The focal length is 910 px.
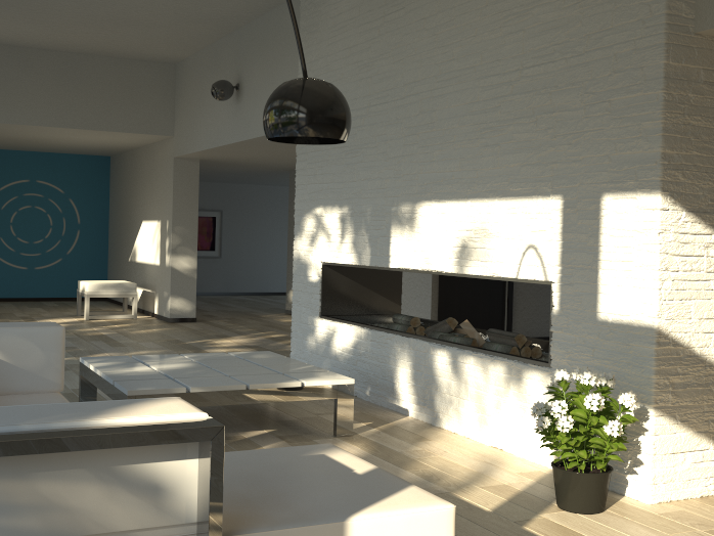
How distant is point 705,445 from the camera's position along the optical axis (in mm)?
3903

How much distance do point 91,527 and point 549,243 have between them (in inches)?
114

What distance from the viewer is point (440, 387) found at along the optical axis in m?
5.17

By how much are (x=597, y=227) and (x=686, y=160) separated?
1.57 ft

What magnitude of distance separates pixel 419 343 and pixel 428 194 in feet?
2.87

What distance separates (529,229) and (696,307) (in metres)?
0.92

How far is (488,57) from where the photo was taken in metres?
4.78

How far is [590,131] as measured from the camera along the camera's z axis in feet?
13.4

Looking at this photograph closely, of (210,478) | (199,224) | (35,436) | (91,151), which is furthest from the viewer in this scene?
(199,224)

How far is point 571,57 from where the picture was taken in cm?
422

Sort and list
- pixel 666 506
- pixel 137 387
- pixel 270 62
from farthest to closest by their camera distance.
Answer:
1. pixel 270 62
2. pixel 137 387
3. pixel 666 506

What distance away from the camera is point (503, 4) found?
15.3 feet

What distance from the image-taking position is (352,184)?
6177 millimetres

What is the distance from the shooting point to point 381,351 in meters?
5.78

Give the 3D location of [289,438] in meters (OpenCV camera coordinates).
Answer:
(-0.35, 0.90, 4.78)

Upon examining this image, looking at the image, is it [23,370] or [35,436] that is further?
[23,370]

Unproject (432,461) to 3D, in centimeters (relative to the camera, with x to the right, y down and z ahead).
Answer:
(36, 93, 438)

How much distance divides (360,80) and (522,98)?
181cm

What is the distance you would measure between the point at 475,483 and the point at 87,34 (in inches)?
271

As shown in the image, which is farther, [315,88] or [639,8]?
[639,8]

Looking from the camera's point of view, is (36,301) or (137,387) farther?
(36,301)

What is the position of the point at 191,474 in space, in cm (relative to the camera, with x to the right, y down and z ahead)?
(-38, 47, 206)

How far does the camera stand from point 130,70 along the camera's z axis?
10335 mm
